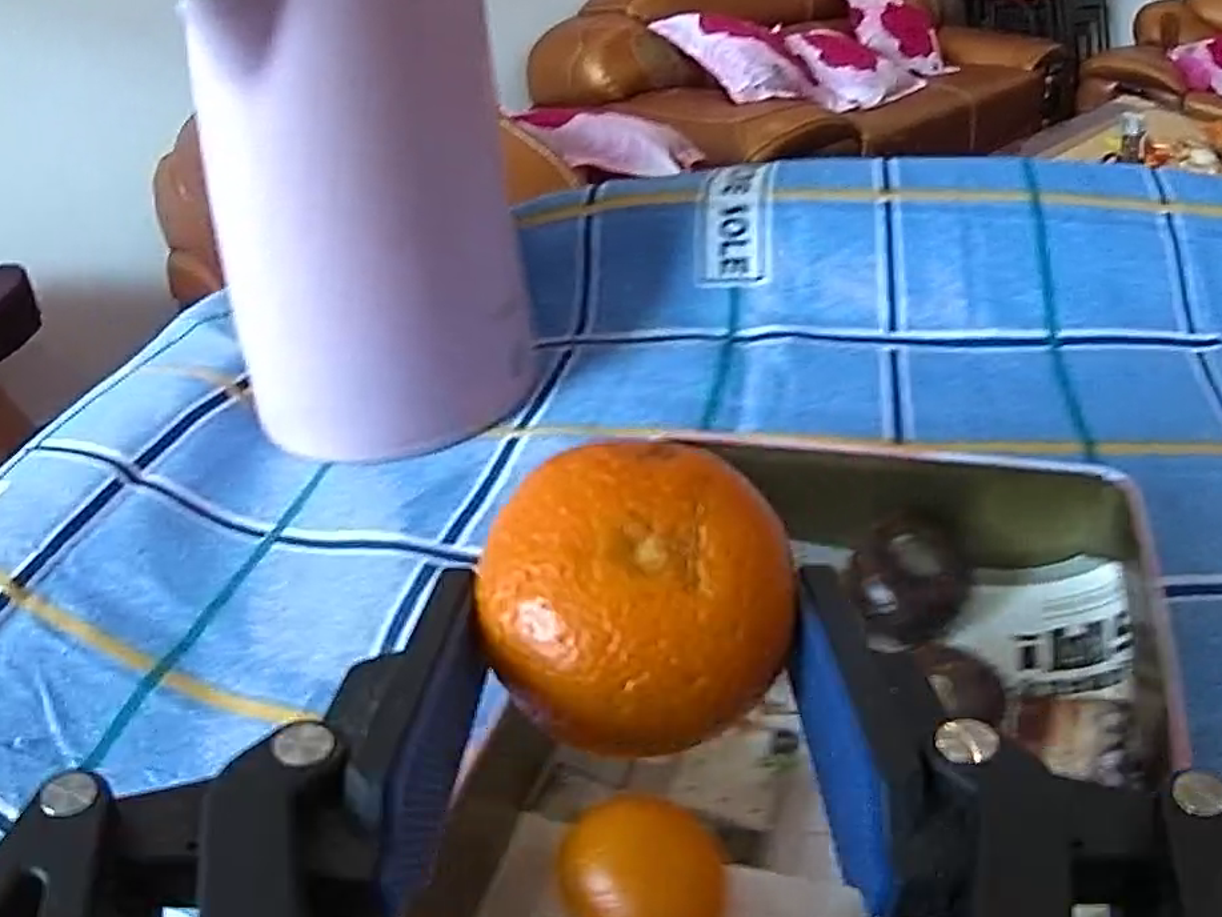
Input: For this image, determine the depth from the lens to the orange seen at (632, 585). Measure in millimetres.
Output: The orange seen at (632, 585) sits about 99 mm away.
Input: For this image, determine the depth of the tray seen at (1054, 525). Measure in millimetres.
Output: The tray seen at (1054, 525) sits about 220 mm away.
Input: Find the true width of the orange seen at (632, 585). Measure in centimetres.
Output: Around 4.2 cm, I'd say.
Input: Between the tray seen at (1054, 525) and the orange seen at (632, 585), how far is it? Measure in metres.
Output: Close to 0.176 m.
